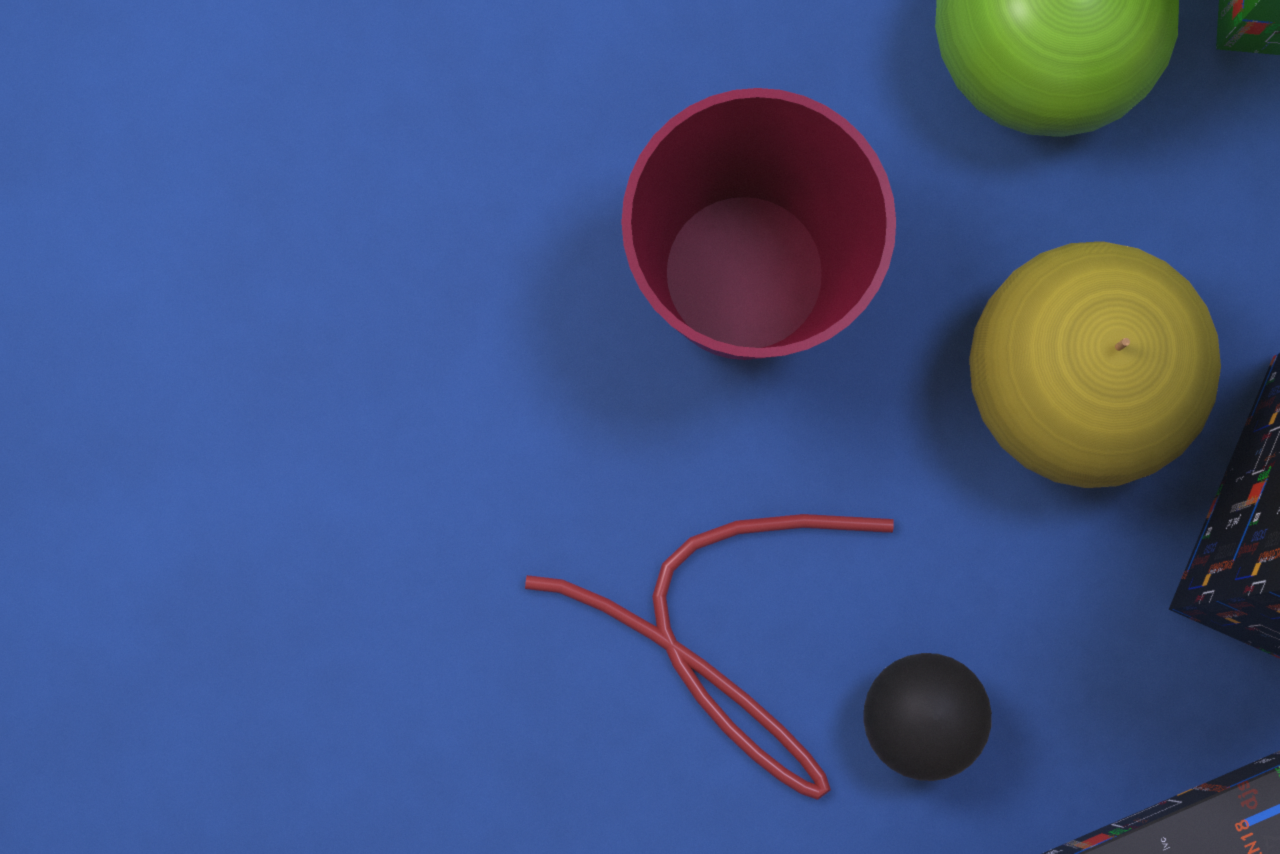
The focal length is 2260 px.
Q1. To grasp the ball at [927, 716], what opening width is needed?
A. 42mm
B. 23mm
C. 77mm
D. 141mm
A1. A.

Q2. depth from camera for the cup at [758, 223]
A. 799mm
B. 1429mm
C. 250mm
D. 447mm
A2. A.

Q3. What depth would a depth sensor at the camera report for the ball at [927, 716]?
A. 3167mm
B. 740mm
C. 1202mm
D. 1951mm
A3. B.

Q4. What's the as-the-crow-flies distance from the ball at [927, 716] to the cup at [758, 223]?
A. 184mm
B. 348mm
C. 656mm
D. 1238mm
A4. A.

